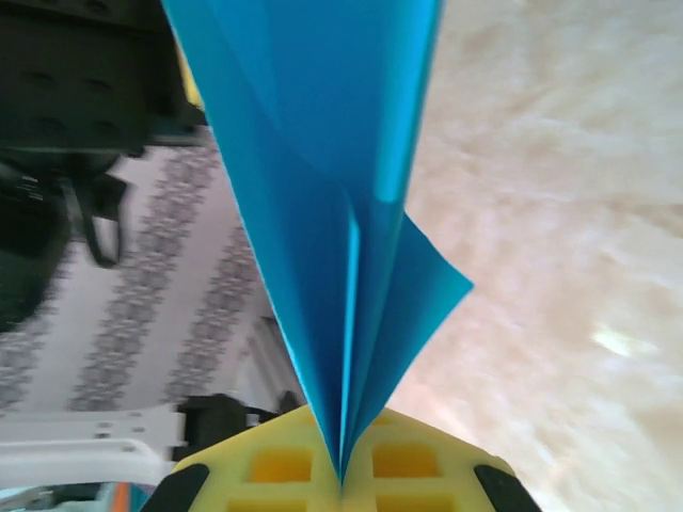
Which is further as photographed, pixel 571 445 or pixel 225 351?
pixel 225 351

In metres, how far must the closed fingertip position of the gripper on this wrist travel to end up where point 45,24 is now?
0.15

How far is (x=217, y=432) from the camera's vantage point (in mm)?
392

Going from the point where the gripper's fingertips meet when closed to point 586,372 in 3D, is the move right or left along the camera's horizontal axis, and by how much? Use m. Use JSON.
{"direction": "right", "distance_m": 0.150}

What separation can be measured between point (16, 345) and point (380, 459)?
714mm

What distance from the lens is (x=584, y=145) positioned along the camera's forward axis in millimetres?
311

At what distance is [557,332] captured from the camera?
0.28m

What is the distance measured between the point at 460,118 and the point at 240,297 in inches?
17.91

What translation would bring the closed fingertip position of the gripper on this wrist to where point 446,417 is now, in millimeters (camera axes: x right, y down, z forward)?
(82, 89, 238)

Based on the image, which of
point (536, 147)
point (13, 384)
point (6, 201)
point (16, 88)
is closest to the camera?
point (16, 88)

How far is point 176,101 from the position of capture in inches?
5.88

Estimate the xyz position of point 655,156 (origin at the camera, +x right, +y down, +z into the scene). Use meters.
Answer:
(0.200, -0.067, 0.265)

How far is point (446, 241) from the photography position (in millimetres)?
401

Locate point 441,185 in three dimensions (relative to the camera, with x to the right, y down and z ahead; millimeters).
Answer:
(103, -79, 437)

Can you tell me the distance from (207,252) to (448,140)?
16.33 inches

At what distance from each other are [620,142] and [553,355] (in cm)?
15.5

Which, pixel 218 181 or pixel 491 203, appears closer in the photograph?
pixel 491 203

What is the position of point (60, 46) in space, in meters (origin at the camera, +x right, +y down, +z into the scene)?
(-0.090, -0.068, 0.133)

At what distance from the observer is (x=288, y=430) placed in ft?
0.24

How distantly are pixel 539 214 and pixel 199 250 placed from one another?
51.3cm

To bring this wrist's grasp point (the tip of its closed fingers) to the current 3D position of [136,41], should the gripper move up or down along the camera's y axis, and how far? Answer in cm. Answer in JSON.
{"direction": "up", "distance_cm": 11.1}

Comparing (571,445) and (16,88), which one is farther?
(571,445)

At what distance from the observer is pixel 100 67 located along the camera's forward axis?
138 millimetres

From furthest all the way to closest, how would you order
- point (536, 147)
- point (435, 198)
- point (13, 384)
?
1. point (13, 384)
2. point (435, 198)
3. point (536, 147)

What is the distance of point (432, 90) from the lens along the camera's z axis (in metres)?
0.51

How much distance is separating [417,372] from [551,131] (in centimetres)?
23.2

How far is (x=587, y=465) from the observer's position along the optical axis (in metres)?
0.24
